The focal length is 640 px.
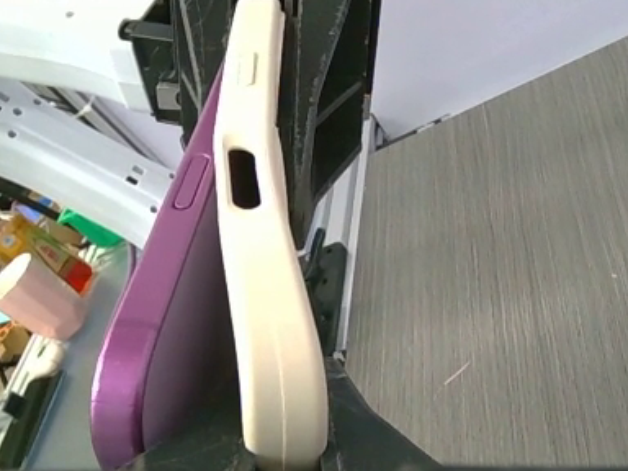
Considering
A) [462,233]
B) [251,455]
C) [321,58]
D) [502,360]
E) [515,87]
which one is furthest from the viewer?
[515,87]

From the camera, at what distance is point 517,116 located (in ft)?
2.004

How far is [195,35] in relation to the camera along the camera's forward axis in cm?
18.6

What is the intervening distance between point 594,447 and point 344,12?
29.7 cm

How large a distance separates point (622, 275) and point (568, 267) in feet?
0.129

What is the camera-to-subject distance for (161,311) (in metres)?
0.098

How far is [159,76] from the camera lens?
337 millimetres

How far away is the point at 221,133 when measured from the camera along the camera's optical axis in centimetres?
11.8

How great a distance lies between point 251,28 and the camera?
15.2cm

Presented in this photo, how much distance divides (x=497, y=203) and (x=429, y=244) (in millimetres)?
67

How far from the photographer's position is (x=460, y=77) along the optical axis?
71.3cm

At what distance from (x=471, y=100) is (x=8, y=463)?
675 millimetres

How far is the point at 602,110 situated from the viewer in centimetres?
54.9

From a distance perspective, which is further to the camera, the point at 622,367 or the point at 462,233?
the point at 462,233

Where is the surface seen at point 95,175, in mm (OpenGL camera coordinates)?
(-153, 41, -452)

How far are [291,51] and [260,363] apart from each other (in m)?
0.120

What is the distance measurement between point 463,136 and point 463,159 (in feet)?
0.116

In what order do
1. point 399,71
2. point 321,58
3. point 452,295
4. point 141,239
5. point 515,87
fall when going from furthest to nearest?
1. point 399,71
2. point 515,87
3. point 452,295
4. point 141,239
5. point 321,58

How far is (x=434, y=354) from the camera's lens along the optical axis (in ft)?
1.572

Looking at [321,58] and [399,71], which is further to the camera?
[399,71]

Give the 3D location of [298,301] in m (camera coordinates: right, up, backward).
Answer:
(-0.002, -0.010, -0.095)

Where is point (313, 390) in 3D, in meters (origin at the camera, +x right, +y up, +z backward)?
(0.000, -0.021, -0.086)

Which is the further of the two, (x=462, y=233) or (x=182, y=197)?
(x=462, y=233)
